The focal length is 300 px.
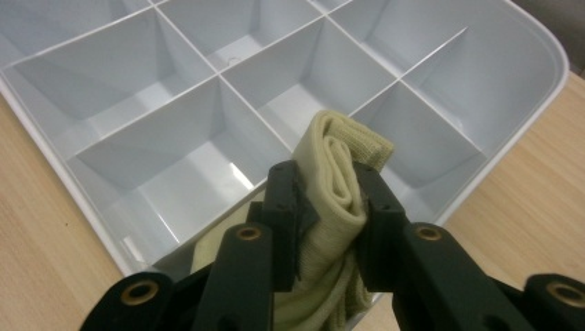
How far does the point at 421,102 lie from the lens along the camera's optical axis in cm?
17.1

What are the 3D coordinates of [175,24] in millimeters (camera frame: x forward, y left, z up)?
(189, 73, 89)

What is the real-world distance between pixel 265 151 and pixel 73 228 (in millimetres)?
118

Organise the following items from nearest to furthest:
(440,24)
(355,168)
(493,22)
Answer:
1. (355,168)
2. (493,22)
3. (440,24)

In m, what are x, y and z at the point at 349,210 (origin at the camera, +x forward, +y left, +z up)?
(0.082, -0.016, -0.012)

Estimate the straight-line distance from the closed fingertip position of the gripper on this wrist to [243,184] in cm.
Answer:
8.9

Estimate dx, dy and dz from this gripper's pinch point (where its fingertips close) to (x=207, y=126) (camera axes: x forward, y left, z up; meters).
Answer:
(0.071, 0.060, 0.030)

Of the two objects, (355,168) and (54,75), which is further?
(54,75)

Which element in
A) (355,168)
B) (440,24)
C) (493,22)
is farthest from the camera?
(440,24)

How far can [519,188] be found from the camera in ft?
0.722

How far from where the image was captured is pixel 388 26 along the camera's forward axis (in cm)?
23.1

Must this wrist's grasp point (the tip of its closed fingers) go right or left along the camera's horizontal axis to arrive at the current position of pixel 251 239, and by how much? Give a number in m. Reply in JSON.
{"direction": "left", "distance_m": 0.018}

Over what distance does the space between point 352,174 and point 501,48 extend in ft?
0.547

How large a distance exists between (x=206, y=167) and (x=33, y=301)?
111 mm

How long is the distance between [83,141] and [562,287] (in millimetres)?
229

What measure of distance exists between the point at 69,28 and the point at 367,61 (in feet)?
0.642

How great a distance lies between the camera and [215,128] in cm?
19.1

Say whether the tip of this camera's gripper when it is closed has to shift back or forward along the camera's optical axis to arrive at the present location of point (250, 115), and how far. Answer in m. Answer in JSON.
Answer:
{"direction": "forward", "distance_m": 0.050}

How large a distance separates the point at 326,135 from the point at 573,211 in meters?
0.227

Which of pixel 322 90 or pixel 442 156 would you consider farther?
pixel 322 90

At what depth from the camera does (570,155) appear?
0.239 metres

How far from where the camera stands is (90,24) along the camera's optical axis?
204mm

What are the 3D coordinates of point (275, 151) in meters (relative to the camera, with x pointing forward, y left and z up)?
(0.167, 0.009, 0.008)

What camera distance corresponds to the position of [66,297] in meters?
0.156

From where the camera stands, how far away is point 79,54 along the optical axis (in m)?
0.161

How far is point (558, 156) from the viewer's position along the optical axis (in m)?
0.237
